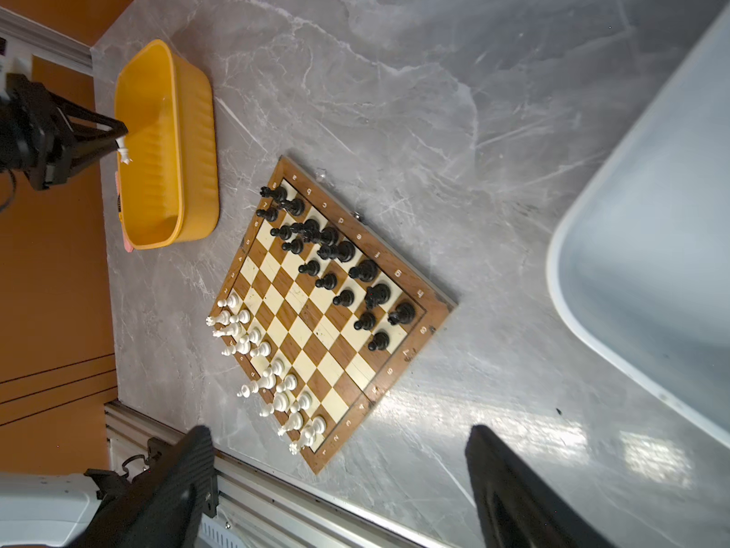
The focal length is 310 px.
Question: what depth is pixel (78, 165) at
Measure in meters. Leave out the unit.
Answer: 0.325

Question: How far does pixel (434, 77) lie from the point of view of this shot? Measure in meters. Leave out the unit.
Answer: 0.268

Question: Quick one: depth of pixel (635, 250)? Measure in meters. Leave out the unit.
Answer: 0.214

Question: Would you say pixel (346, 495) is behind pixel (376, 281), depth-wise, from the camera's view?
Answer: Yes.

Question: Please identify which of pixel (346, 52) and pixel (655, 169) is nearest the camera.
Answer: pixel (655, 169)

